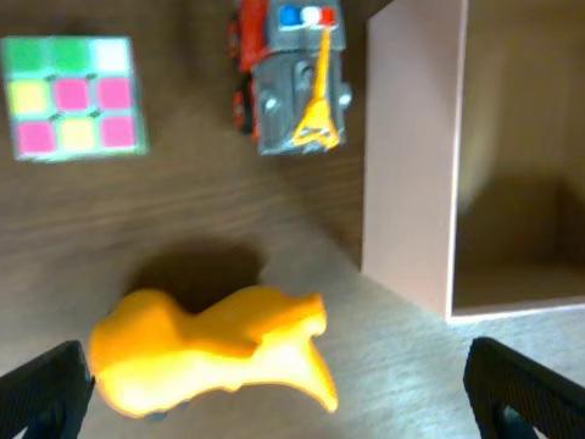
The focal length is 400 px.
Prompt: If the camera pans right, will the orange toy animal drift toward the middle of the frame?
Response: no

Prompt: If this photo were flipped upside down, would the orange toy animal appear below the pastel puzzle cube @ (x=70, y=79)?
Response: no

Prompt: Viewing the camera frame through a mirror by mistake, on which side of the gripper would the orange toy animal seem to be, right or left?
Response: right

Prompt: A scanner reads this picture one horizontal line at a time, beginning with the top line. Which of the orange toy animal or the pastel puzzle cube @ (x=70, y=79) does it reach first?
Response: the pastel puzzle cube

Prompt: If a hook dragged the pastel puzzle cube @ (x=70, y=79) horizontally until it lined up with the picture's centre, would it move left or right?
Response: right

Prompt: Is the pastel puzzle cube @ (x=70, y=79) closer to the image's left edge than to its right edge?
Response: yes

